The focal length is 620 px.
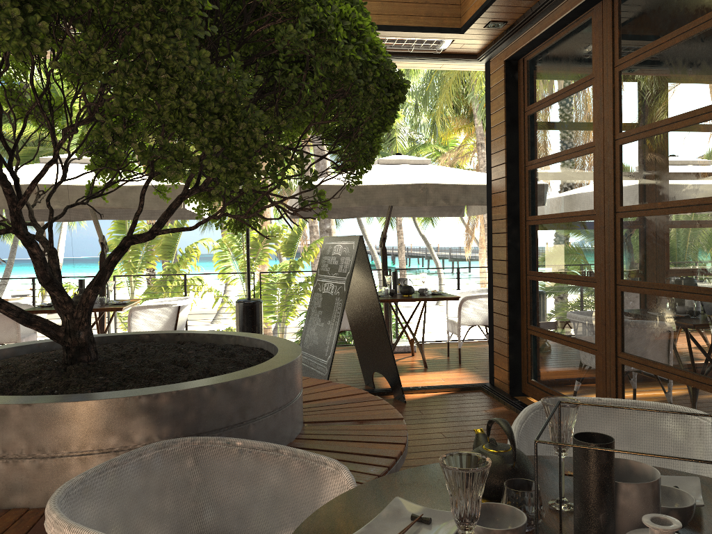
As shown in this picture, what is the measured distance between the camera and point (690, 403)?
322 centimetres

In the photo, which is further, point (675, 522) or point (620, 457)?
point (620, 457)

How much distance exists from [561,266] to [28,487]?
3729 millimetres

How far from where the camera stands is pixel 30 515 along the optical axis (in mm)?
1847

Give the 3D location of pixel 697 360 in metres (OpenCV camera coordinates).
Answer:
(1.75, 0.54, 3.17)

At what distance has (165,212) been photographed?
258 cm

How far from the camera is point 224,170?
1781 millimetres

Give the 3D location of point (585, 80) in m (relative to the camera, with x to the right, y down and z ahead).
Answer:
(1.55, -1.18, 4.17)

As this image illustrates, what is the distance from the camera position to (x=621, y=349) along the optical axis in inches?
150

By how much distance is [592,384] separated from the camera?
418 cm

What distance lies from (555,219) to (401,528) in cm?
377

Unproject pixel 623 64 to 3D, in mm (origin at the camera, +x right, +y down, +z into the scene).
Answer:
(1618, -1155, 3730)

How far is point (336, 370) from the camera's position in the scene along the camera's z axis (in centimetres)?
644

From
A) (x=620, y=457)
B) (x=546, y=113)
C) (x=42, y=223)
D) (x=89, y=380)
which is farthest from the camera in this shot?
(x=42, y=223)

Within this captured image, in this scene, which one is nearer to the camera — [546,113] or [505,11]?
[505,11]

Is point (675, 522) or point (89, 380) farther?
point (89, 380)

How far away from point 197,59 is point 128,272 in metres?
12.0

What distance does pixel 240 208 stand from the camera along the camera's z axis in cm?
333

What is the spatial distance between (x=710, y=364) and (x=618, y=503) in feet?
8.02

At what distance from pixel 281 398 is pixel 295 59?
1496 millimetres

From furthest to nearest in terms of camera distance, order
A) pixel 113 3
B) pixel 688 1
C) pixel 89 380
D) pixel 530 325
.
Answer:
pixel 530 325, pixel 688 1, pixel 89 380, pixel 113 3

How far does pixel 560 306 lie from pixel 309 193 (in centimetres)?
236

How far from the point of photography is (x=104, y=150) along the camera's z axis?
378cm
